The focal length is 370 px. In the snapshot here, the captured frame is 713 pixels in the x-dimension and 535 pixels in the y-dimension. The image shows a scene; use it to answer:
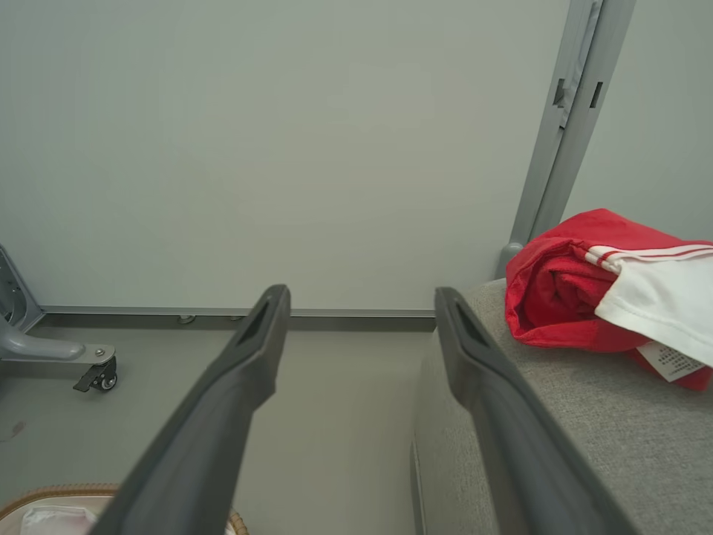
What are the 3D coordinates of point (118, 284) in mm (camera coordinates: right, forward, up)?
(-471, 704, -33)

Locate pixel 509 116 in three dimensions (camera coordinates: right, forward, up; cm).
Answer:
(22.7, 53.8, 22.4)

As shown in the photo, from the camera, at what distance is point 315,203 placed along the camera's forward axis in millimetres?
611

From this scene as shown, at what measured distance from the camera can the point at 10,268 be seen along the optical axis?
66.9cm

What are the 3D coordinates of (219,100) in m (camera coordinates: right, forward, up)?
(-0.200, 0.521, 0.244)

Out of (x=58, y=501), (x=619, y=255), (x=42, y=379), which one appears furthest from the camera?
(x=42, y=379)

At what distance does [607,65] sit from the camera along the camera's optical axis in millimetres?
500

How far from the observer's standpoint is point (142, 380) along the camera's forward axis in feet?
2.227

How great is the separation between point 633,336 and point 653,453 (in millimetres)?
72

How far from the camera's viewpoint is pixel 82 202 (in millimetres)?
606

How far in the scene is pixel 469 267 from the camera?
0.683 metres

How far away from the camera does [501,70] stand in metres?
0.504

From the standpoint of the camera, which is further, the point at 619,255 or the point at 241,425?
the point at 619,255

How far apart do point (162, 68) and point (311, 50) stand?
0.213m

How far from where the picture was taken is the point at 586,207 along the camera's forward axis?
61.2 centimetres

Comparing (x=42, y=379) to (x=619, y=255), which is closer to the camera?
(x=619, y=255)

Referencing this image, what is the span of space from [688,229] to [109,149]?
3.230 ft

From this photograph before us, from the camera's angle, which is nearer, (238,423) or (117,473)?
(238,423)

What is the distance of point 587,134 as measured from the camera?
550 millimetres

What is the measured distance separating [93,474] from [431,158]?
713mm

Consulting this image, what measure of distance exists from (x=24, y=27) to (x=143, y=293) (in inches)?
18.17

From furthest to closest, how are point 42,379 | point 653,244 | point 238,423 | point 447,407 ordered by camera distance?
1. point 42,379
2. point 447,407
3. point 653,244
4. point 238,423

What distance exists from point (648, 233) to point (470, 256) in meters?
0.384
